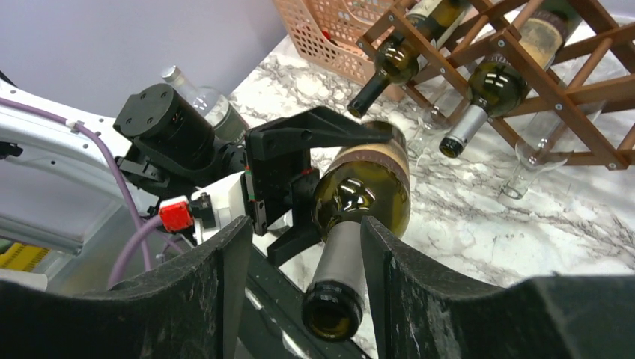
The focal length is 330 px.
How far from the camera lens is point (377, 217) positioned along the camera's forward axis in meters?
0.219

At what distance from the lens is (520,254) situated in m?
0.459

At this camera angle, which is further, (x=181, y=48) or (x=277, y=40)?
(x=277, y=40)

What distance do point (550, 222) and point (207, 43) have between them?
804mm

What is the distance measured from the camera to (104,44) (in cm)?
65.5

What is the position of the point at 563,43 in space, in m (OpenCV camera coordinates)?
(0.319, -0.180, 0.419)

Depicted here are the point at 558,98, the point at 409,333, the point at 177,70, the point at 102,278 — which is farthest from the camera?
the point at 102,278

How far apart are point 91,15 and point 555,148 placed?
82.9 centimetres

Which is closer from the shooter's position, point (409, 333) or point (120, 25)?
point (409, 333)

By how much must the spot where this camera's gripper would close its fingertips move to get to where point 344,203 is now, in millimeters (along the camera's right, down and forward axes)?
(23, -4, 77)

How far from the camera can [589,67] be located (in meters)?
0.385

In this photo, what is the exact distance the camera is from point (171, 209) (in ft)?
0.728

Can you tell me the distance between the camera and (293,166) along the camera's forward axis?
0.301 metres

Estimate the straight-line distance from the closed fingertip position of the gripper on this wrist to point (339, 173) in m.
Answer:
0.098

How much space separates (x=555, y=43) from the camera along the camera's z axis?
40.8cm

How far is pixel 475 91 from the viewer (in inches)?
16.84

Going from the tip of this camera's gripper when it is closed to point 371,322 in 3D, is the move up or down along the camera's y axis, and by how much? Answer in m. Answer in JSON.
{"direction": "down", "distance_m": 0.193}

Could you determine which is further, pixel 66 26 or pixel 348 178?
pixel 66 26

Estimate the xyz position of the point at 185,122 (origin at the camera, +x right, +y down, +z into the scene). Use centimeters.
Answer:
(-11.6, -5.1, 28.0)

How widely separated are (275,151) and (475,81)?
318mm

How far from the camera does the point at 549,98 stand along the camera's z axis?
380 millimetres

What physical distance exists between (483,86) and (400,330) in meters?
0.424

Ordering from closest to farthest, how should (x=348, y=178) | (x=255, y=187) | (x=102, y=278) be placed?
(x=348, y=178)
(x=255, y=187)
(x=102, y=278)

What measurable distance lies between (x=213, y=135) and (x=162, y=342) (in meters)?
0.270

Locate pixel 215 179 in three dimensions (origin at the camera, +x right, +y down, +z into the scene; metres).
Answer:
(-0.104, -0.002, 0.323)

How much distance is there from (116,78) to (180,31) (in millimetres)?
177

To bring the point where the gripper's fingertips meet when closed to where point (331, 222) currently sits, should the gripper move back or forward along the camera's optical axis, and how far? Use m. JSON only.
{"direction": "forward", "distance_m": 0.078}
